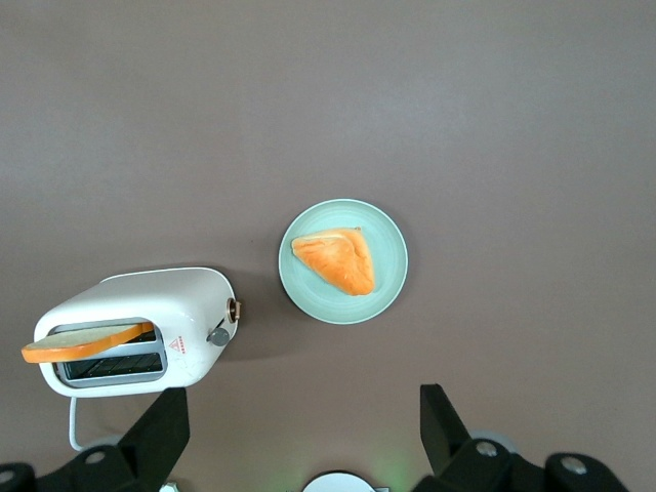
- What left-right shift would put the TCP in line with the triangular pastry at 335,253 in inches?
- 0.5 in right
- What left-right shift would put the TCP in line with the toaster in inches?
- 6.9 in left
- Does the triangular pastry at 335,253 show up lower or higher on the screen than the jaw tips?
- higher
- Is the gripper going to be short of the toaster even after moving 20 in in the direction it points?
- nope
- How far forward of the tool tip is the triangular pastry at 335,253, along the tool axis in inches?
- about 17.1 in
